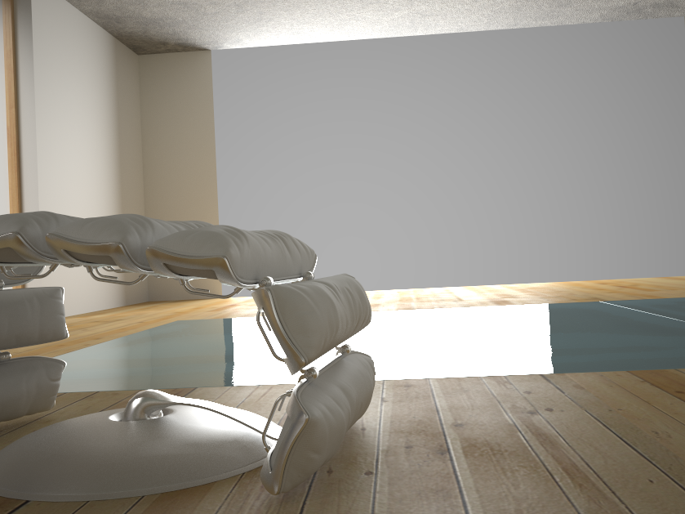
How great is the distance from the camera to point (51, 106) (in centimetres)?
532

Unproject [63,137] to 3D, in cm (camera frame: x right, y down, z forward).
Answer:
(-212, -90, 548)

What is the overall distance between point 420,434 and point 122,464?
53cm

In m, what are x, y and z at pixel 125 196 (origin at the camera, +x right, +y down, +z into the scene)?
(-2.00, -0.56, 6.68)

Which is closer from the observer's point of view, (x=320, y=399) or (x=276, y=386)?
(x=320, y=399)

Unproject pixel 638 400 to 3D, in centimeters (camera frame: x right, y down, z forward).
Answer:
(63, 30, 154)

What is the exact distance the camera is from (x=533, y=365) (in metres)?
2.06

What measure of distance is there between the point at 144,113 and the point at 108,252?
6.49 m

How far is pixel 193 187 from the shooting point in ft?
23.4

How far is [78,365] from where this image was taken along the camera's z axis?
258 centimetres

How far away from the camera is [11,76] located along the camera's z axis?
199 inches

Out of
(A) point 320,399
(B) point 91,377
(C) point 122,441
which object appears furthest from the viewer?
(B) point 91,377

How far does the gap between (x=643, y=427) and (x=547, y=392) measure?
369mm

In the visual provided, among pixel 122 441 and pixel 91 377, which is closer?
pixel 122 441

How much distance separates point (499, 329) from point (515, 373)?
109cm

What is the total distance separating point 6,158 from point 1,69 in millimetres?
613

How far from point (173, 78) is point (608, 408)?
6.43 m

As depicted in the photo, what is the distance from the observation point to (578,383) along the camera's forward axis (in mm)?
1764

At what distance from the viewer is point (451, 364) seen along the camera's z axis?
2.17 m

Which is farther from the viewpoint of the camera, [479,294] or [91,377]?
[479,294]

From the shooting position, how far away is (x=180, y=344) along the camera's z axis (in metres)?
3.11

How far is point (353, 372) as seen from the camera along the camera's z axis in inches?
53.0

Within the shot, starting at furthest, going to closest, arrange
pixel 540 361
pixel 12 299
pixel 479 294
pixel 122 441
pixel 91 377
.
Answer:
pixel 479 294 → pixel 91 377 → pixel 540 361 → pixel 12 299 → pixel 122 441
